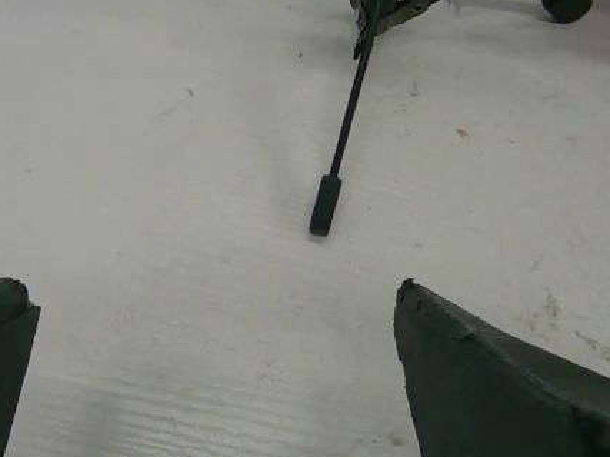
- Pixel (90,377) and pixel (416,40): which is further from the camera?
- Pixel (416,40).
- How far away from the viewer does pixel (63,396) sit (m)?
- Approx. 0.195m.
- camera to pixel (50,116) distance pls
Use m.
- Approx. 0.245m.
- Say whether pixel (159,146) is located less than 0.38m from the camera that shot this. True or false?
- True.
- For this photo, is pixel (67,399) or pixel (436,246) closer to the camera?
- Pixel (67,399).
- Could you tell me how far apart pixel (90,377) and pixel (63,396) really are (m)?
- Approx. 0.010m.
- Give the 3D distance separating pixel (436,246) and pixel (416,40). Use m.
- Approx. 0.105m.
